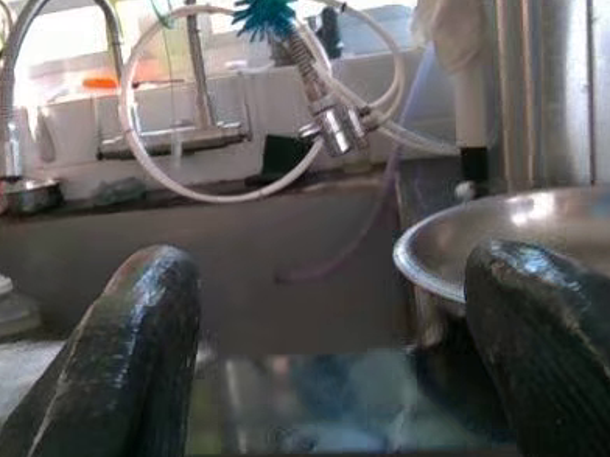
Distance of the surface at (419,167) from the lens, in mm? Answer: 669
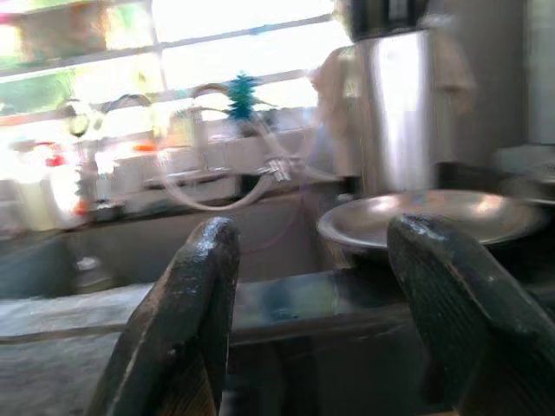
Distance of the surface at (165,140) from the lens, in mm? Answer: 758
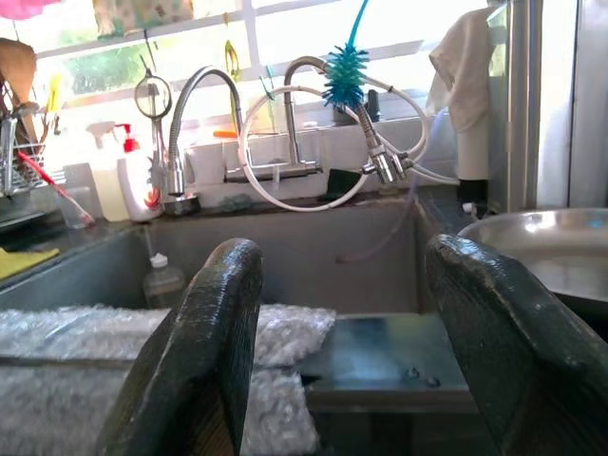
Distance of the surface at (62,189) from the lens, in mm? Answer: 774
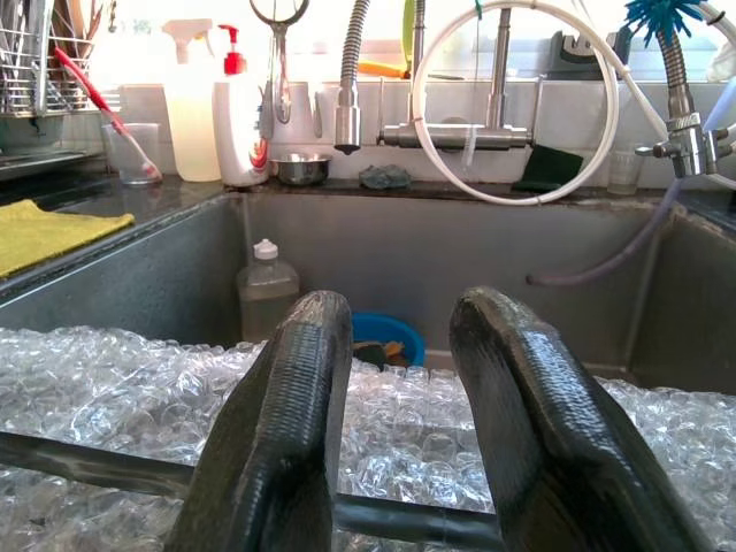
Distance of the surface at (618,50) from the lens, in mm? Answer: 561
